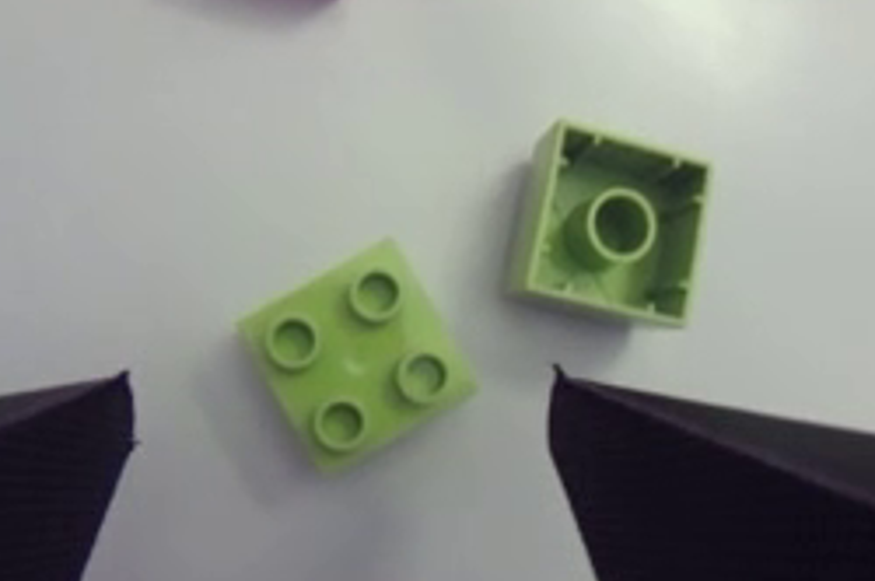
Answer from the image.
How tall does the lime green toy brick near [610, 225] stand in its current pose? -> Approximately 2.4 centimetres.
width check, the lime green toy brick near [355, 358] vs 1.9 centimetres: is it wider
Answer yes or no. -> Yes.
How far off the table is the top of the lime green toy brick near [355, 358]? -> Approximately 2.3 centimetres.
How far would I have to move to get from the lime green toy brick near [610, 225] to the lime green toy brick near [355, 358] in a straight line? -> Approximately 5.4 centimetres.
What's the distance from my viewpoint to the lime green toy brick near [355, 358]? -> Approximately 13.4 centimetres.
